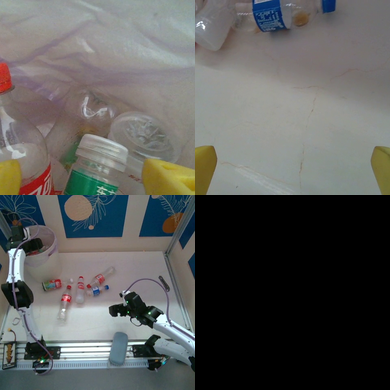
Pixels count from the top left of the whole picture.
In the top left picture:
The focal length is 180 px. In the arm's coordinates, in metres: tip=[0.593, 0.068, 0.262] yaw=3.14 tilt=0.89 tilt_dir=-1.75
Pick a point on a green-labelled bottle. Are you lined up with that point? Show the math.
Green-labelled bottle: at (92, 186)
Going straight down, the gripper lands at: (69, 172)
Offset right in the picture ≈ 0.015 m
Offset up in the picture ≈ -0.009 m
Picture right, in the arm's axes = (cos(yaw), sin(yaw)) = (cos(3.14), sin(3.14)) = (-1.000, 0.002)
Picture up, in the arm's axes = (-sin(yaw), cos(yaw)) = (-0.002, -1.000)
Move = offset right * picture right + offset up * picture up = 0.015 * (-1.000, 0.002) + (-0.009) * (-0.002, -1.000) = (-0.015, 0.009) m
Target = tip + move = (0.593, 0.068) + (-0.015, 0.009) = (0.578, 0.077) m
Length of the move = sqrt((-0.015)^2 + 0.009^2) = 0.017 m
Lined up (within 0.02 m)? 0.017 < 0.02, so yes
